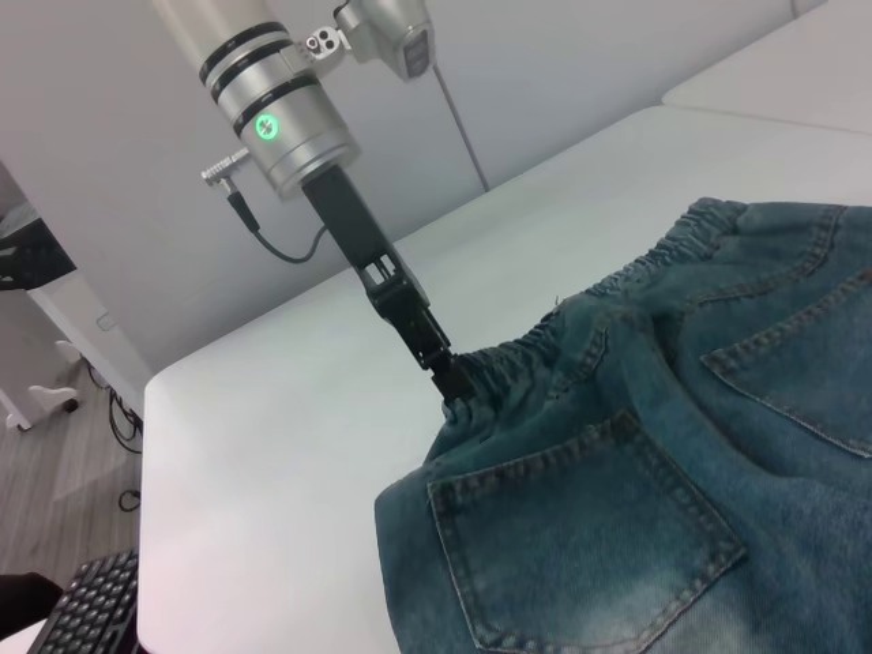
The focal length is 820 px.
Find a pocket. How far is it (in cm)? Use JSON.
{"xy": [579, 544], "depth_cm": 35.6}
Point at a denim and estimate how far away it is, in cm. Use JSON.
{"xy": [649, 480], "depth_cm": 37.0}
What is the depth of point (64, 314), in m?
1.52
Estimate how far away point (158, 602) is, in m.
0.47
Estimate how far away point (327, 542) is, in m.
0.45
